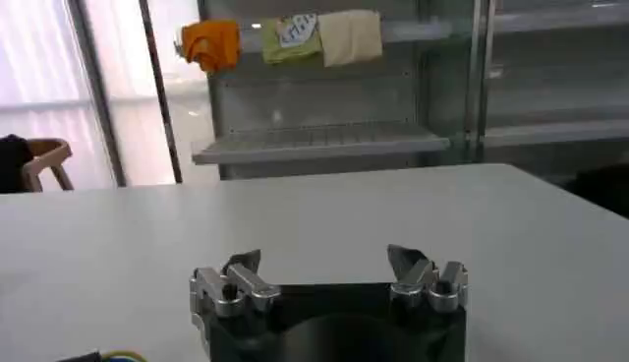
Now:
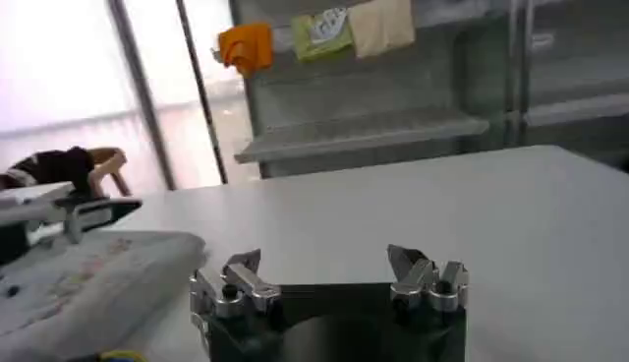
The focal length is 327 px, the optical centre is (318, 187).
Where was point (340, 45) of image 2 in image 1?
[309, 51]
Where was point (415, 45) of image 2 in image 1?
[382, 59]
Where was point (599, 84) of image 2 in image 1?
[546, 112]
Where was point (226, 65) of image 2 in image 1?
[188, 60]
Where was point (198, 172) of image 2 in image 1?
[152, 170]
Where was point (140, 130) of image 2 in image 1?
[89, 122]
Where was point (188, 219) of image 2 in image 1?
[128, 221]
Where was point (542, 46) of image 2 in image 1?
[499, 72]
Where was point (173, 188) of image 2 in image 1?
[124, 185]
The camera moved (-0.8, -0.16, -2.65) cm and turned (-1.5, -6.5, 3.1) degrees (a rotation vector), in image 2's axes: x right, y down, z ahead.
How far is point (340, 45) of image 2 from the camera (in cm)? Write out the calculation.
Same point in image 1: (309, 51)
Lens distortion: small
Corrected for the turn = (309, 51) rotated by (1.5, 6.5, -3.1) degrees = (339, 40)
Disparity in y = 40 − 45 = -5 px, too small to triangulate
Depth by eye ≈ 104.1 cm
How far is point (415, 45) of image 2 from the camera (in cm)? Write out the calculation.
Same point in image 1: (382, 59)
Lens distortion: small
Corrected for the turn = (382, 59) rotated by (1.5, 6.5, -3.1) degrees = (415, 41)
Disparity in y = 41 − 45 = -4 px, too small to triangulate
Depth by eye ≈ 136.5 cm
